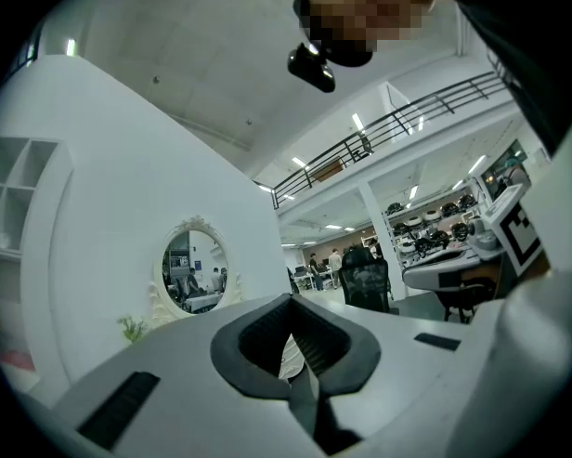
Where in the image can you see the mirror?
[192, 270]

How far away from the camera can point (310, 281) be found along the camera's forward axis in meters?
5.403

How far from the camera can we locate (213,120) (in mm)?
3445

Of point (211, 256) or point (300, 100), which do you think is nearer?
point (211, 256)

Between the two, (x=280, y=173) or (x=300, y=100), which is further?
(x=280, y=173)

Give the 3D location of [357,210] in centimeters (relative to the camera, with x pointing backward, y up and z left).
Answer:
(-436.7, 62.1, -239.9)

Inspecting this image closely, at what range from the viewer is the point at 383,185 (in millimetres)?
2891

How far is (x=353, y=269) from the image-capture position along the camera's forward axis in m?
1.292

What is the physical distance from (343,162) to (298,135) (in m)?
2.282

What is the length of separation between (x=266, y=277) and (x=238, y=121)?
474.2 centimetres

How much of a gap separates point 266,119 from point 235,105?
105.6 cm

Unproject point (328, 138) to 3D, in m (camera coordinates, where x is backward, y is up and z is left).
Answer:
(-4.435, 3.246, -1.517)

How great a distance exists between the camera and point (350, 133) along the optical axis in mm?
4261

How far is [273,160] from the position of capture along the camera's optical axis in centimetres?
480.4

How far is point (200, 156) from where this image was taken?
1.090 metres

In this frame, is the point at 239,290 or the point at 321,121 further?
the point at 321,121

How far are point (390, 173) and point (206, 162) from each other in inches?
121.62

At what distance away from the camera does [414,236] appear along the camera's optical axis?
1938mm
